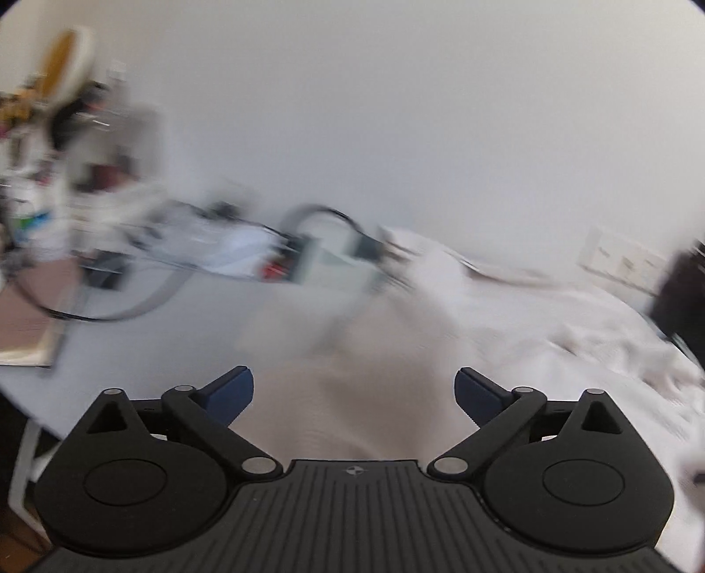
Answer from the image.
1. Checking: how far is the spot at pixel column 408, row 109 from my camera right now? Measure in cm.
about 47.6 cm
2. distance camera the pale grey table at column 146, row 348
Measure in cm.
about 27.7 cm
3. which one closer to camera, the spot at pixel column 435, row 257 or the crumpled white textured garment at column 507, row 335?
the crumpled white textured garment at column 507, row 335
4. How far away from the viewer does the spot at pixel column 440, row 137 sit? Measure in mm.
about 493 mm
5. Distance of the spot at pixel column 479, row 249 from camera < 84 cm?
yep
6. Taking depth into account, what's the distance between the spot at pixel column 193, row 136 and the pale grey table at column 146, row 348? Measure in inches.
about 17.7 in
